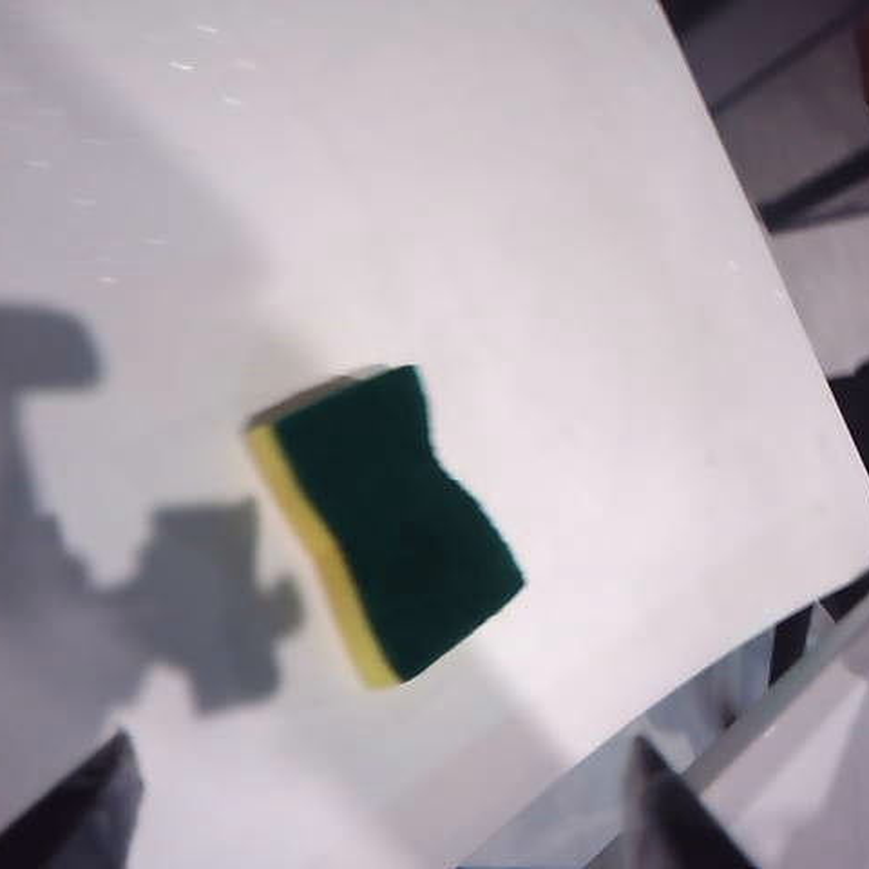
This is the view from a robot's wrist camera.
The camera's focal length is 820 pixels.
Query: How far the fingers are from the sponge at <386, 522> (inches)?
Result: 8.0
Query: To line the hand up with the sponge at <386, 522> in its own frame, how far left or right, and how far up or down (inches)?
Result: left 0.7 / down 3.6
